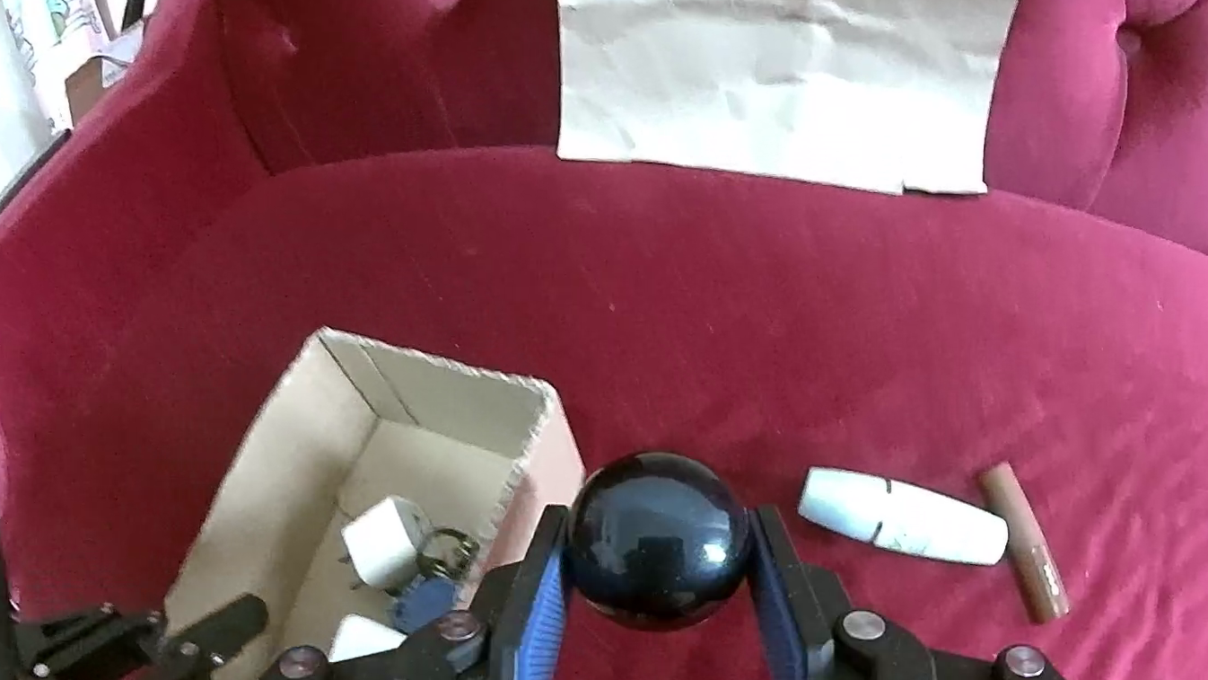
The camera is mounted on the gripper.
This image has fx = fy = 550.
If this photo were mirrored left-to-right, would the white tube appear on the right or left of the glossy black ball?
[A] left [B] right
=> A
Does `assert z(the white tube) <= z(the glossy black ball)` pass, with z the distance along the camera's optical axis?
[A] yes [B] no
=> B
Comparing closeness to the camera, which of these claims is a mistake: the white tube is nearer or the glossy black ball is nearer?
[A] the glossy black ball is nearer [B] the white tube is nearer
=> B
Which side of the white tube is the midpoint between the glossy black ball and the white tube, right or left?
[A] left [B] right
=> A
